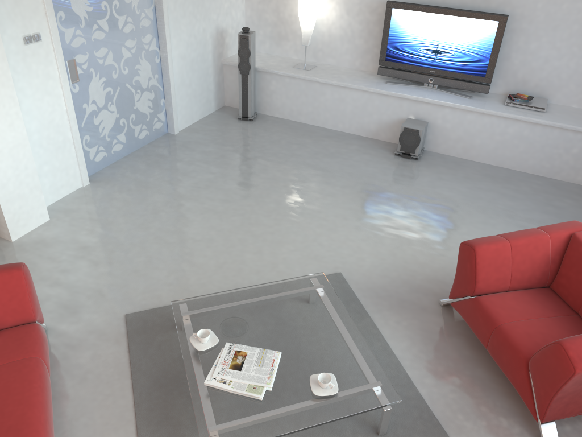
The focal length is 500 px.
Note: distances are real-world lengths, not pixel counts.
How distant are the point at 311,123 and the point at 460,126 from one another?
6.26 feet

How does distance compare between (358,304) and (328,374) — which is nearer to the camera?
(328,374)

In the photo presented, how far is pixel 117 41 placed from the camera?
5.18 meters

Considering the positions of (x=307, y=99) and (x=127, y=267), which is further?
(x=307, y=99)

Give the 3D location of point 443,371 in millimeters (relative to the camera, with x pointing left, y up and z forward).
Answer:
(-1005, -1008, 3319)

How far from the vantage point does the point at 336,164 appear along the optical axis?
5.79 metres

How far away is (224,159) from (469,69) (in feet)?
9.95

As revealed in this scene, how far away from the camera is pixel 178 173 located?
547 cm

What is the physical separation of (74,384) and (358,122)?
456 cm

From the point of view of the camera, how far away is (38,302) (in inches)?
125

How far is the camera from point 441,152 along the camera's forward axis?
20.1 ft

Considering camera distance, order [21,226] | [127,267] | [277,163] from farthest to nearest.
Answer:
1. [277,163]
2. [21,226]
3. [127,267]

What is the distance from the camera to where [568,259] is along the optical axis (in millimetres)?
3401

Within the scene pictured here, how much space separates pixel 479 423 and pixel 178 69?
4.94 metres

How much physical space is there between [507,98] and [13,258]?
5321 millimetres

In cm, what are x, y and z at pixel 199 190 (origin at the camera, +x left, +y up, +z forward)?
(94, 29, 518)

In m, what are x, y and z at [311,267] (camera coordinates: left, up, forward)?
(-0.17, -0.40, 4.19)

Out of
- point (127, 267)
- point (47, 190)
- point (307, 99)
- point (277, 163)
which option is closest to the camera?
point (127, 267)

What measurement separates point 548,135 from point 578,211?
93 centimetres

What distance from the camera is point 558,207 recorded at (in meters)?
5.16

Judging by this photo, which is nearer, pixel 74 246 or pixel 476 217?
pixel 74 246

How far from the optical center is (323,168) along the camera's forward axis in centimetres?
569

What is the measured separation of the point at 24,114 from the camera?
170 inches
